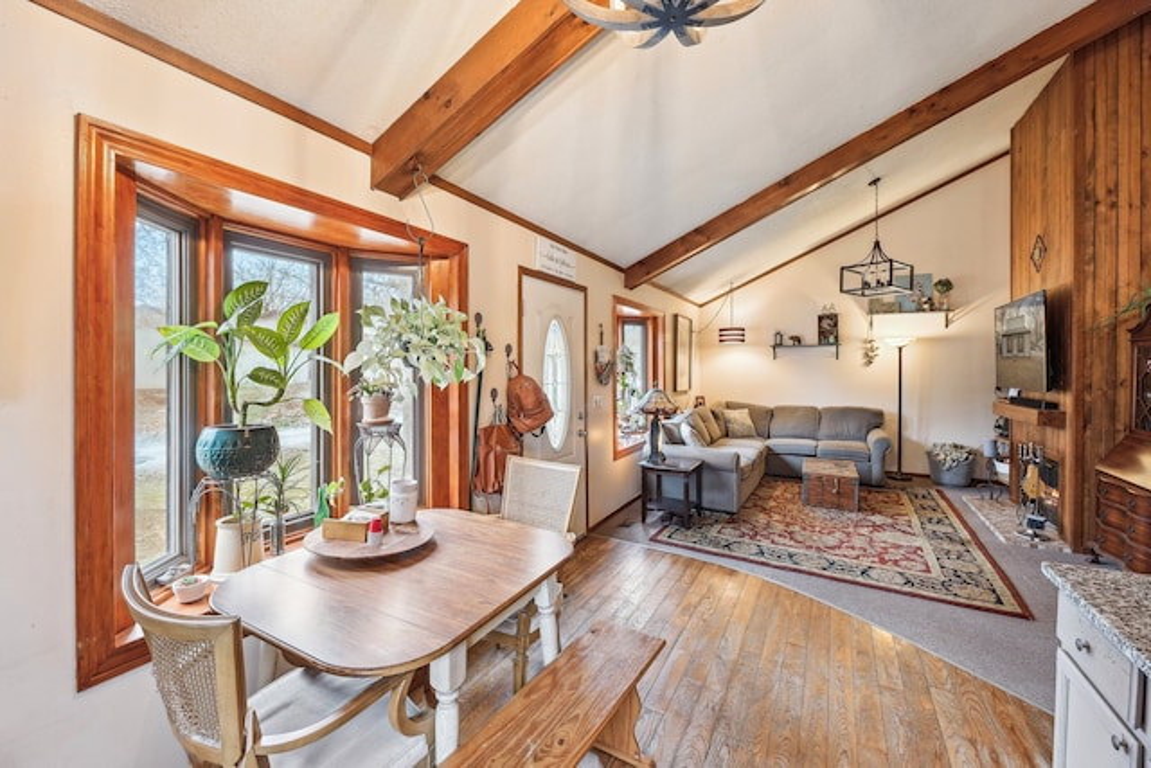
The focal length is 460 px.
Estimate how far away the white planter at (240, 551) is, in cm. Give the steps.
Edge pixels: (222, 517), (222, 580)
Real size ≈ 22.3 cm
Apparent size = 580 − 517 = 63 px
Distance from the camera = focal length × real size ÷ apparent size = 460 × 22.3 ÷ 63 = 162.8 cm
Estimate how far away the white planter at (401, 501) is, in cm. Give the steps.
Edge pixels: (403, 477), (403, 525)
Real size ≈ 18.3 cm
Apparent size = 525 − 477 = 48 px
Distance from the camera = focal length × real size ÷ apparent size = 460 × 18.3 ÷ 48 = 175.4 cm
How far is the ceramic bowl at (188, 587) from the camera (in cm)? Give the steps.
Edge pixels: (171, 586), (209, 586)
Real size ≈ 12.5 cm
Apparent size = 209 − 171 = 38 px
Distance from the camera = focal length × real size ÷ apparent size = 460 × 12.5 ÷ 38 = 151.3 cm
